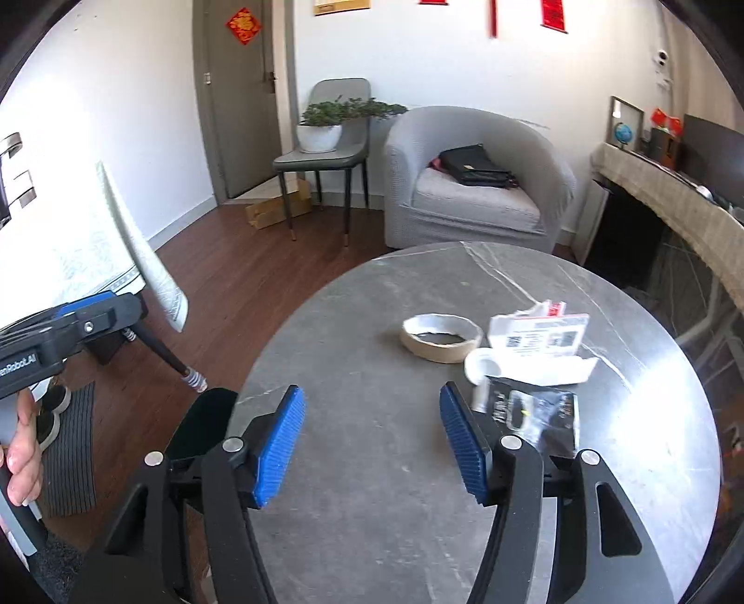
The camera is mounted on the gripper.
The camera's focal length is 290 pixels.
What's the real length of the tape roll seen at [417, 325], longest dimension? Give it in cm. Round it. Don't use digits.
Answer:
Six centimetres.
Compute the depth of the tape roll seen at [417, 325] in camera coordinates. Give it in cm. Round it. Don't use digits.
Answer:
Twenty-two centimetres.
